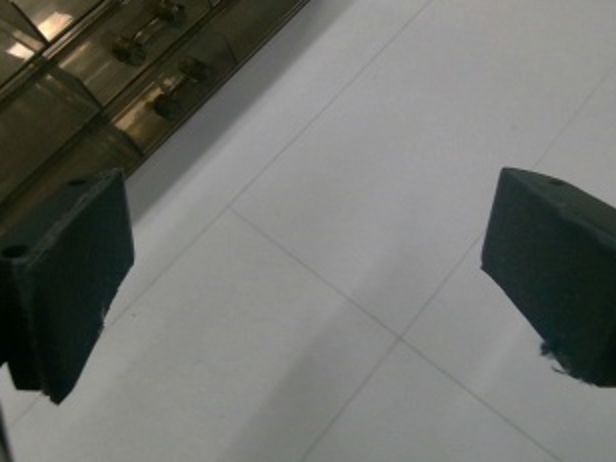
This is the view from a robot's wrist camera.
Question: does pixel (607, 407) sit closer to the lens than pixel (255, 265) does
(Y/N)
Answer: Y

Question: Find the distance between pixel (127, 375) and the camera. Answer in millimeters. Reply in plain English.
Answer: Looks like 164mm.

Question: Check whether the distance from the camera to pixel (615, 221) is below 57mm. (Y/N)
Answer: N

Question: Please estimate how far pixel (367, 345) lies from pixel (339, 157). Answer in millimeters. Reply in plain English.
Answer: About 83mm.

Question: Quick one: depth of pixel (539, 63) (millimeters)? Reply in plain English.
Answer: 194mm from the camera.

